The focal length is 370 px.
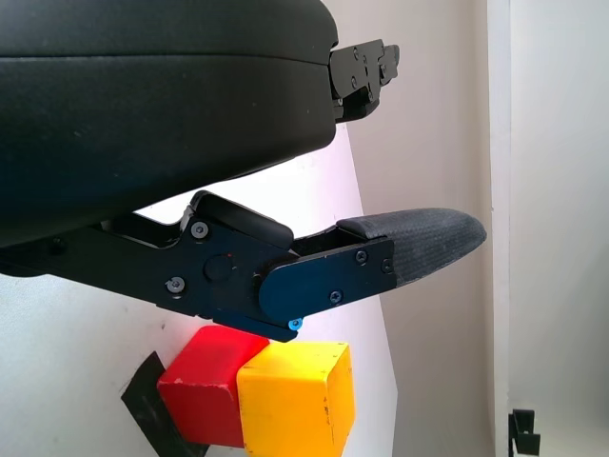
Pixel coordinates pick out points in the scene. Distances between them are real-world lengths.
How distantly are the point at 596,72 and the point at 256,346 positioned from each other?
0.514 m

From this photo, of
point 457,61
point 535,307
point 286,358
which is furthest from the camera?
point 535,307

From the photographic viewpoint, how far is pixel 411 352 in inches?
25.11

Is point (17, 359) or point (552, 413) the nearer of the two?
point (17, 359)

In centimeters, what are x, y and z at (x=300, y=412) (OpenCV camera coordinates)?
(-0.1, 8.6, 17.1)

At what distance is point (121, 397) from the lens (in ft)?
0.565

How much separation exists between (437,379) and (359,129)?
17.72 inches

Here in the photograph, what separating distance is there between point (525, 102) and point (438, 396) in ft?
1.649

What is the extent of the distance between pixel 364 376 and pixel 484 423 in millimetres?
319

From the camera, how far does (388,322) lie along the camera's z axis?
2.049 ft

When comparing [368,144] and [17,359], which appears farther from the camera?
[368,144]

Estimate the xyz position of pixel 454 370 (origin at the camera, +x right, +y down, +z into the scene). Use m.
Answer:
(0.255, 0.246, 0.627)

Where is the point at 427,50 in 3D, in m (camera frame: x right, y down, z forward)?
(0.151, -0.211, 0.450)

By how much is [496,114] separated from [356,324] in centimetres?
29.8

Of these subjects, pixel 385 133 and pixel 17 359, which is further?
pixel 385 133

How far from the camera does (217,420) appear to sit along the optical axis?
183 millimetres

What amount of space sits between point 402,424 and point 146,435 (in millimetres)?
665

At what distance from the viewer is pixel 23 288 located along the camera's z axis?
139 millimetres

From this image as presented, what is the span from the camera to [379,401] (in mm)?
560

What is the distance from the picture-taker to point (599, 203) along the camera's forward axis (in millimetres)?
503

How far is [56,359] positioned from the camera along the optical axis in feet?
0.486

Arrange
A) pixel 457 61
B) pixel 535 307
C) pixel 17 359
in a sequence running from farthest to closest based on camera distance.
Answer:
pixel 535 307 → pixel 457 61 → pixel 17 359

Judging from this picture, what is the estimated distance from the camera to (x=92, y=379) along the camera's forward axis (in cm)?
16.1
